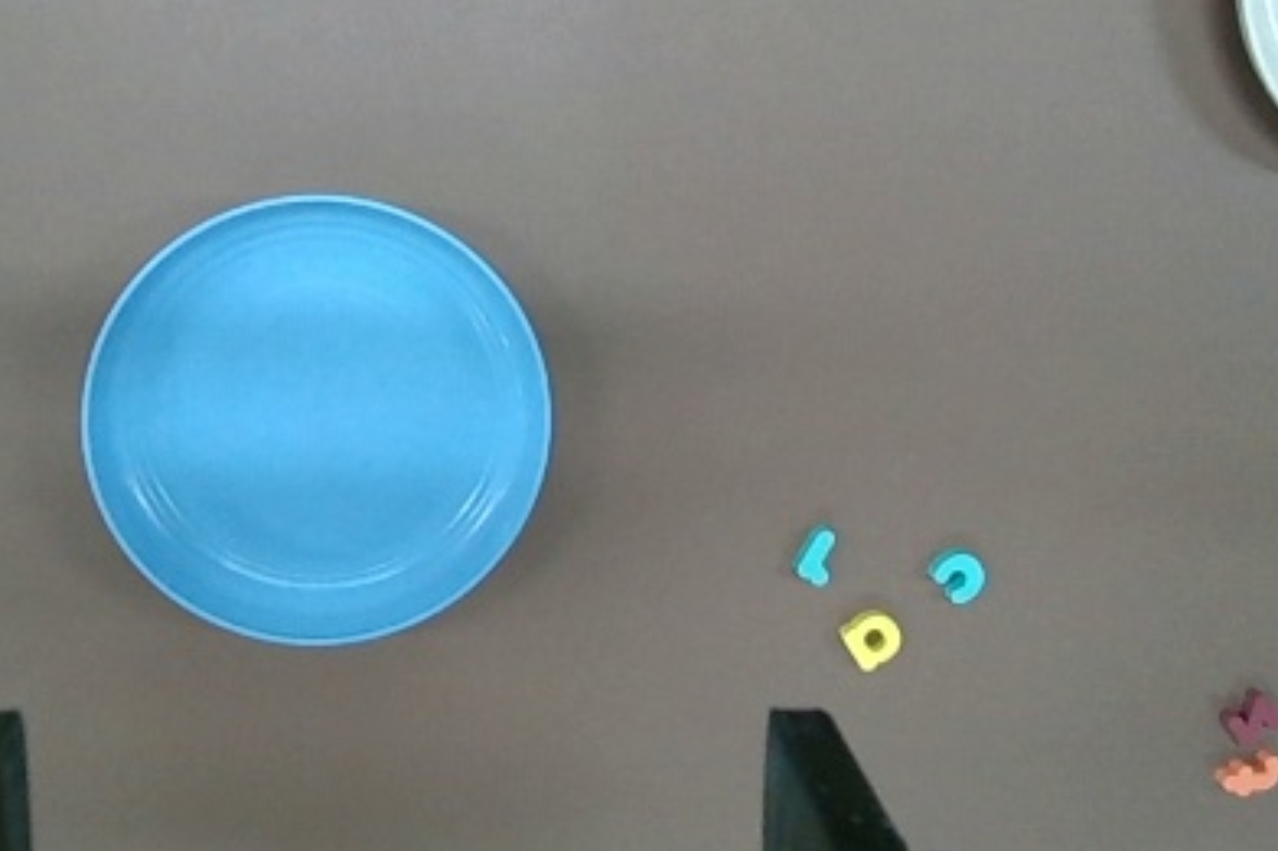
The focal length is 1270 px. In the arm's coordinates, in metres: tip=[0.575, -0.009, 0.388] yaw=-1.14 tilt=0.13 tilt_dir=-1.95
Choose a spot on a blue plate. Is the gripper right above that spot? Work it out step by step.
Blue plate: at (314, 379)
Where the gripper would land: (375, 245)
Offset right in the picture ≈ -0.029 m
Offset up in the picture ≈ -0.059 m
Picture right, in the arm's axes = (cos(yaw), sin(yaw)) = (cos(-1.14), sin(-1.14)) = (0.418, -0.909)
Picture up, in the arm's axes = (-sin(yaw), cos(yaw)) = (0.909, 0.418)
Move = offset right · picture right + offset up · picture up = -0.029 · (0.418, -0.909) + (-0.059) · (0.909, 0.418) = (-0.066, 0.002) m
Target = tip + move = (0.575, -0.009) + (-0.066, 0.002) = (0.509, -0.007) m
Distance to move = √((-0.066)² + 0.002²) = 0.066 m
Lined up (within 0.02 m)? 0.066 ≥ 0.02, so no
